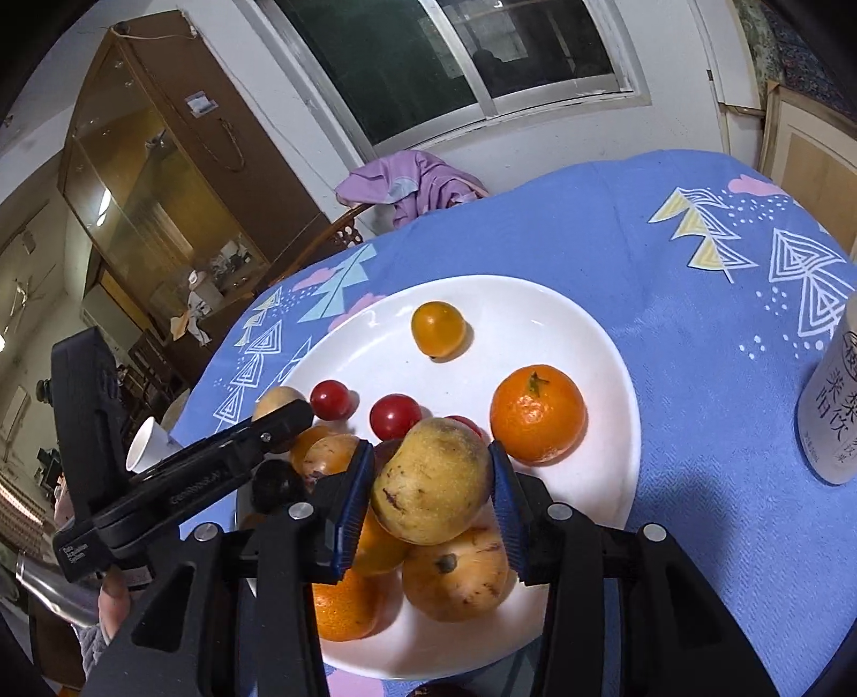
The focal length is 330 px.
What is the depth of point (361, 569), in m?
0.116
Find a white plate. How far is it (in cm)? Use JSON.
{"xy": [522, 323], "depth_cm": 20.4}
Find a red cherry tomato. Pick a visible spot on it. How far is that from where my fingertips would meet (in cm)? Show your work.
Where the fingertips would meet: at (433, 456), depth ≈ 12.9 cm
Red cherry tomato: at (394, 415), depth ≈ 18.6 cm
Ahead = object depth − fingertip depth = 18.6 − 12.9 = 5.7 cm
Right of the fingertips ≈ -2.2 cm
Down from the fingertips ≈ -0.8 cm
Total distance = √(ahead² + right² + down²) = √(5.7² + (-2.2)² + (-0.8)²) = 6.2 cm
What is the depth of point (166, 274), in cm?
126.8
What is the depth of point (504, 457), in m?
0.104
